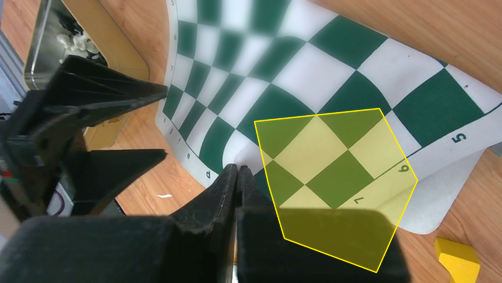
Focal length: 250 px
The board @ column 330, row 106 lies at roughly 0.205 meters from the camera.
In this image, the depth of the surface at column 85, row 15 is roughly 0.337 meters.
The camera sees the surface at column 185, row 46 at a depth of 0.291 meters.
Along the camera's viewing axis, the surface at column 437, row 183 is 0.211 meters out.
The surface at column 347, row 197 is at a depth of 0.217 meters.
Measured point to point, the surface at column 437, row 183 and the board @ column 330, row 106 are 0.113 meters apart.
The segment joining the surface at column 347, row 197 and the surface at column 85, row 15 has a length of 0.392 meters.
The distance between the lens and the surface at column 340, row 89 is 0.201 meters.
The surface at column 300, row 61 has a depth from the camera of 0.212 meters.
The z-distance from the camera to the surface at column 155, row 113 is 0.361 meters.
